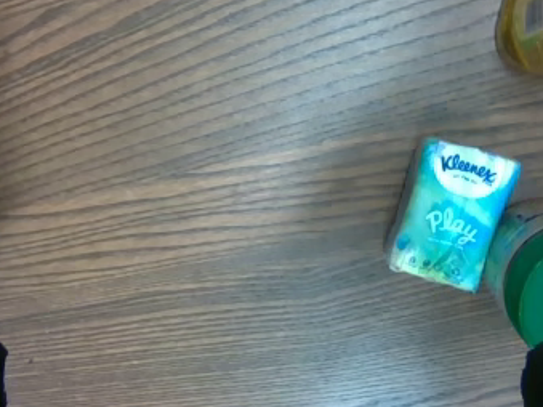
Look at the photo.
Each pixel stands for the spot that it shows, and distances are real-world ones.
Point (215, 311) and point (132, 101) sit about 0.142m from each other.
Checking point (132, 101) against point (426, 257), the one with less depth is point (426, 257).
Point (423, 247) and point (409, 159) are 0.053m apart.
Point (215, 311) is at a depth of 0.335m.
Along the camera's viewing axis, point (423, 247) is 0.275m out.
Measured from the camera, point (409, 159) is 0.297m away.
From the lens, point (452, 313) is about 0.308m away.
